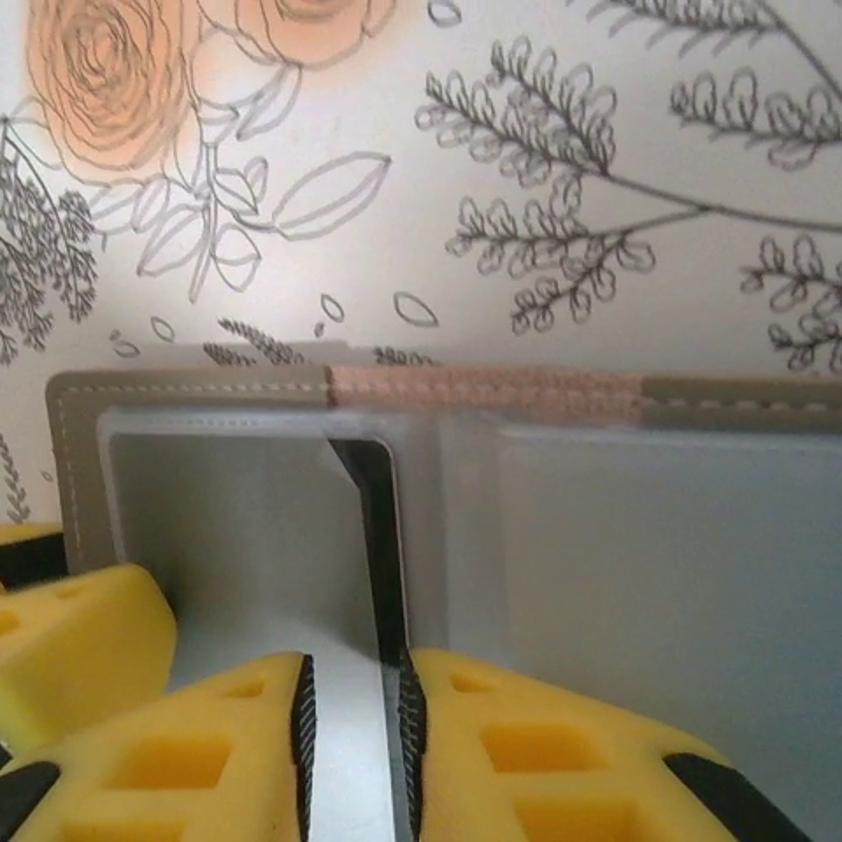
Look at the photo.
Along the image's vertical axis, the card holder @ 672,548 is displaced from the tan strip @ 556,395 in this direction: down.
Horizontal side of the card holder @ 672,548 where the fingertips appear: left
